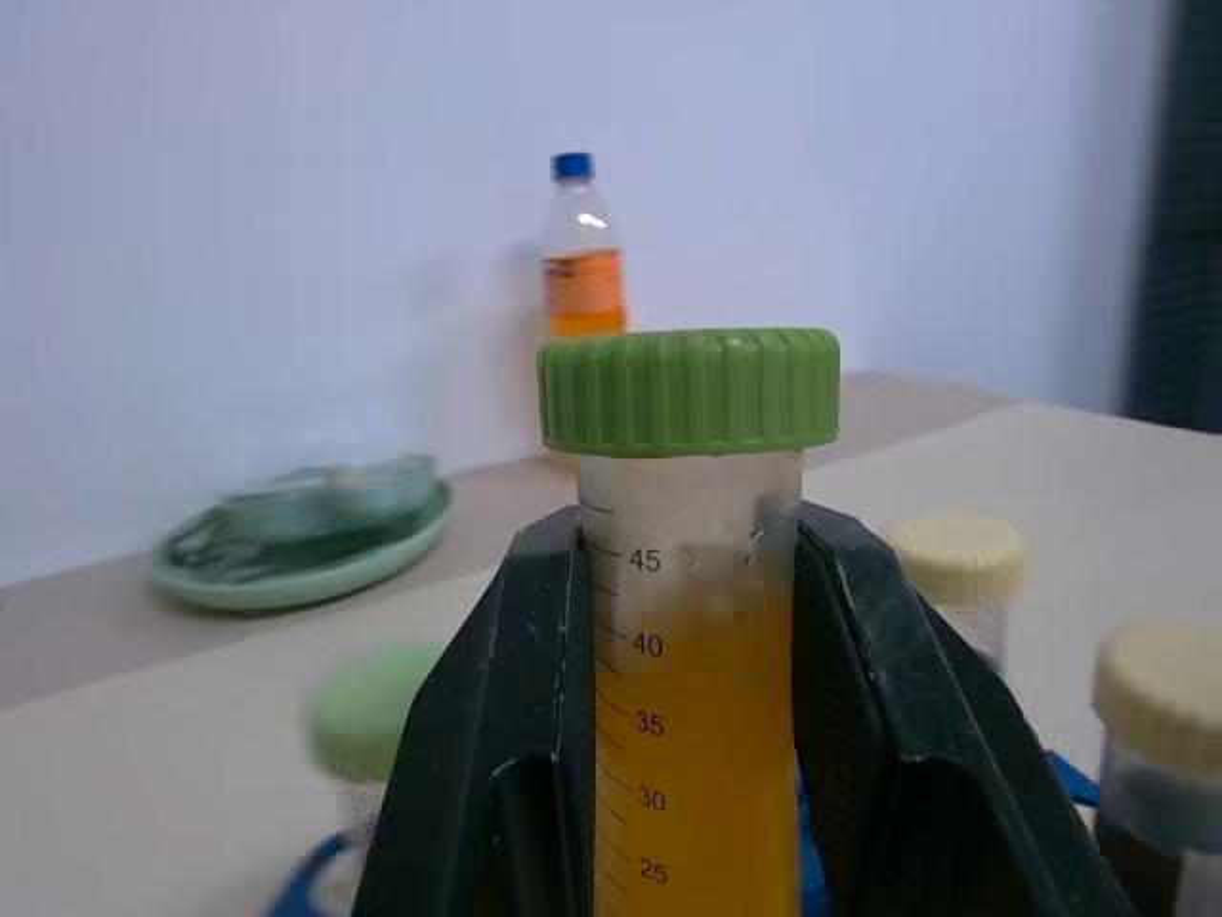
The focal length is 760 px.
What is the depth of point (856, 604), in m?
0.070
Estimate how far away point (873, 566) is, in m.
0.076
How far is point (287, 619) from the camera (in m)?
0.440
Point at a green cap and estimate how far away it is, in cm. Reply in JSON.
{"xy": [688, 392], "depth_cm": 7.3}
